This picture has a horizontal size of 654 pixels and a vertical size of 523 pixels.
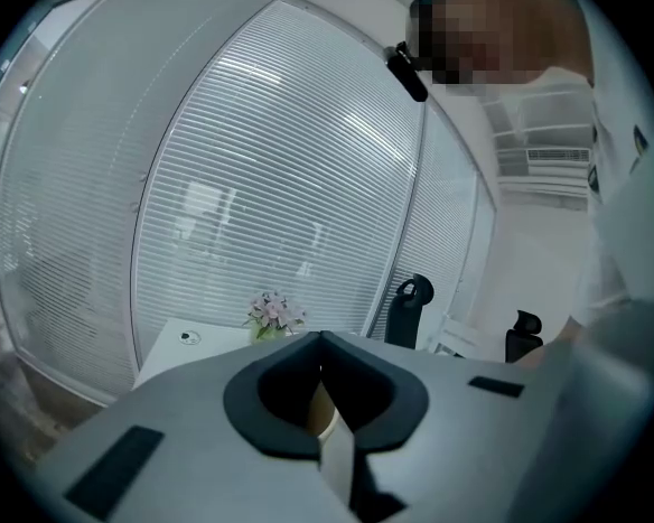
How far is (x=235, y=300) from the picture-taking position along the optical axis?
53.1 cm

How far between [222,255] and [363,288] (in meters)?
0.628

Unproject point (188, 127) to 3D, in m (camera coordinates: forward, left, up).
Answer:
(0.334, 0.422, 0.410)

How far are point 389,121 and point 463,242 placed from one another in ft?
4.147

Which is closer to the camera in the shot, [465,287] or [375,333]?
[375,333]

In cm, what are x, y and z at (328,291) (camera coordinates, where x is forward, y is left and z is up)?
(71.6, -0.7, -13.0)

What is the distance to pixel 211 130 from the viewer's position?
37.3 cm

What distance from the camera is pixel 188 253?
0.430 meters

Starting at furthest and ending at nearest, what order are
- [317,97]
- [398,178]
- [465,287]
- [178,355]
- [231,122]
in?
[465,287], [398,178], [317,97], [231,122], [178,355]

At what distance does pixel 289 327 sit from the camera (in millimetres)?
500

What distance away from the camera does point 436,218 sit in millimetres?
1005

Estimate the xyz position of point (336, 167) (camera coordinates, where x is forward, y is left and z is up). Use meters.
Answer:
(0.606, -0.039, 0.369)

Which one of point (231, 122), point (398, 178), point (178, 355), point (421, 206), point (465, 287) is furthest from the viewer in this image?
point (465, 287)

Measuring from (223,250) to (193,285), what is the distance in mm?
153

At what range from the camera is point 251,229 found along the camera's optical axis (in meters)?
0.511

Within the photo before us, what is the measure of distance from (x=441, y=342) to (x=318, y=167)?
1.756 meters

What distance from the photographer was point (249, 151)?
0.450 meters

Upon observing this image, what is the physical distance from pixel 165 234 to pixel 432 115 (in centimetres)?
159.4

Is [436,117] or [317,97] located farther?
[436,117]

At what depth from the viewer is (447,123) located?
0.922 m

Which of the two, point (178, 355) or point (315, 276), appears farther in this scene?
point (315, 276)

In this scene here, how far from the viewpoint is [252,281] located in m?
0.548

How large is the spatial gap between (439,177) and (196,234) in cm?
136.2
